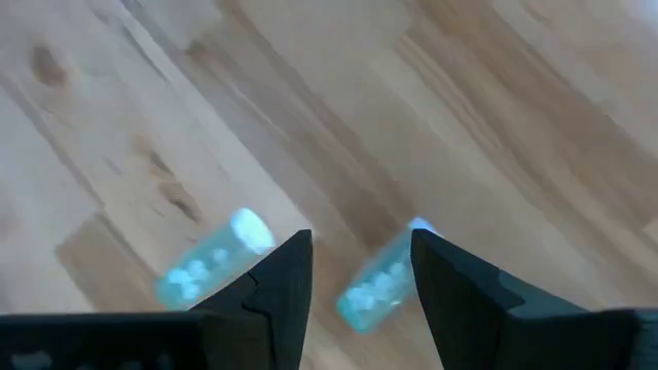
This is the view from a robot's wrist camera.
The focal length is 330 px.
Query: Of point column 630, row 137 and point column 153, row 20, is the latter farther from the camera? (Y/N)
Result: Y
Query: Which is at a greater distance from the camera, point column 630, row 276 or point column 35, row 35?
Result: Point column 35, row 35, it's more distant.
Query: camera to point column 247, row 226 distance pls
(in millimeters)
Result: 193 millimeters or so.
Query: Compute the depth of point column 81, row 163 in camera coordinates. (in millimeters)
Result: That's 205 millimeters.
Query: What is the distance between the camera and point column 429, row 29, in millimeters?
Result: Around 195 millimeters.
